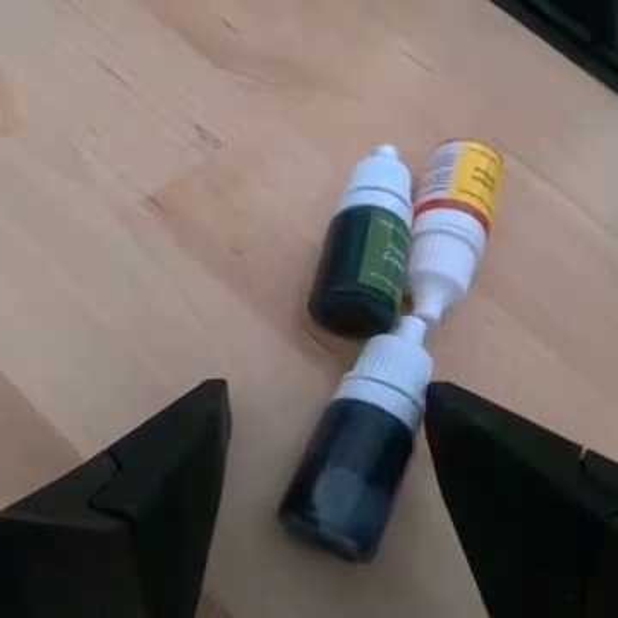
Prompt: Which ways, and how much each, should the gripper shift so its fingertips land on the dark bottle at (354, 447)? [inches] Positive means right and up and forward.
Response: [0.1, -0.1, -0.4]

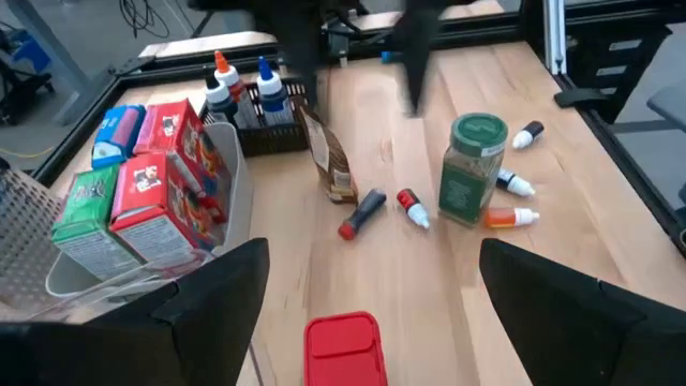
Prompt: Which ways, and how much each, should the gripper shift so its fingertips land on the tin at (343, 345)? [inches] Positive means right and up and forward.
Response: [-0.5, -4.1, 2.9]

